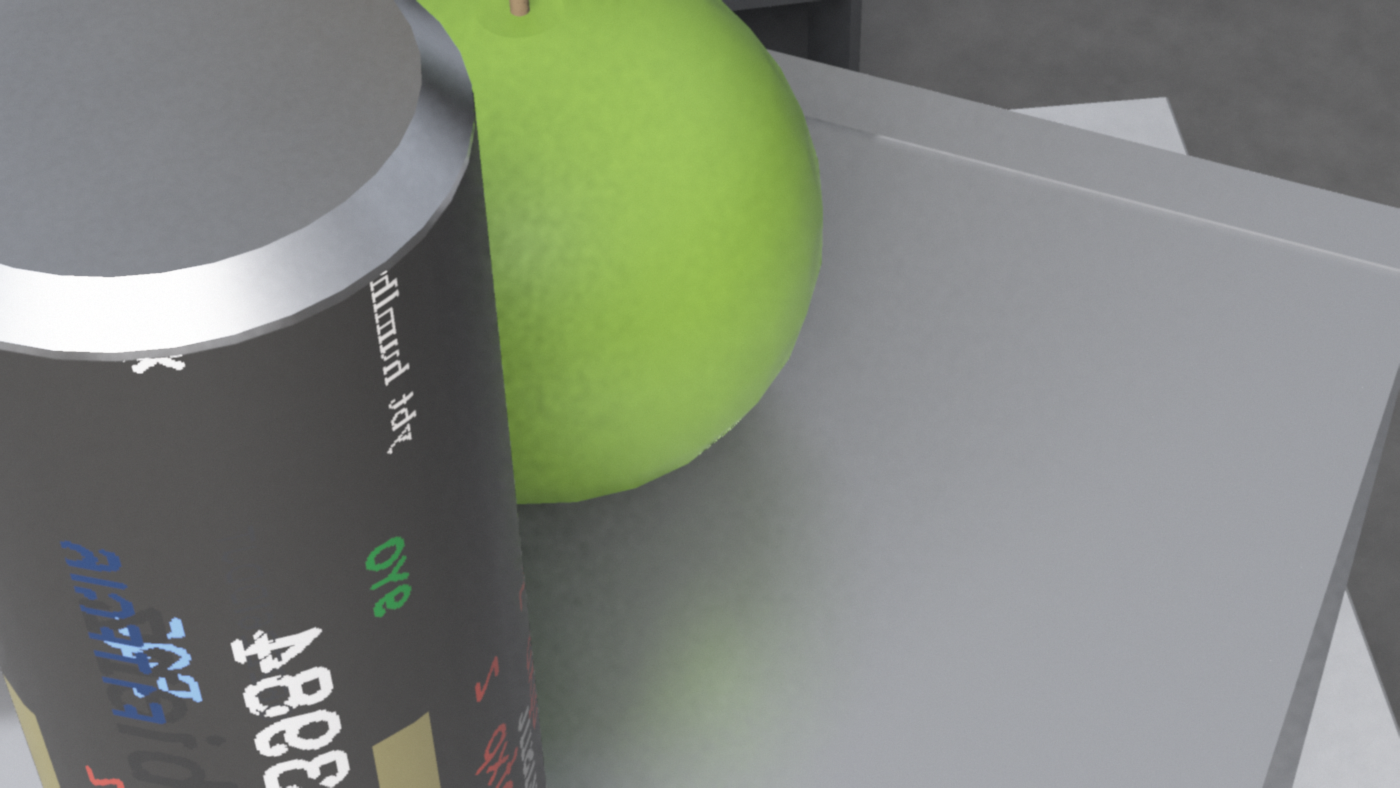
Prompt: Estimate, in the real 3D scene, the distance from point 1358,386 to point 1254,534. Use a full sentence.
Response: Point 1254,534 lies at a distance from point 1358,386 of about 34 mm.

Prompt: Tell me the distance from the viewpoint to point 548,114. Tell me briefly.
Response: The picture puts point 548,114 at a depth of 306 mm.

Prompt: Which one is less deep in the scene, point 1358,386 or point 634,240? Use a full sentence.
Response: Between point 1358,386 and point 634,240, the one closer to the camera is point 634,240.

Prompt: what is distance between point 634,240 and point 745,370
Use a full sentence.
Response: Measured point to point, point 634,240 and point 745,370 are 28 mm apart.

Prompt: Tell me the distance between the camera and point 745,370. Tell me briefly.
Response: The depth of point 745,370 is 324 mm.

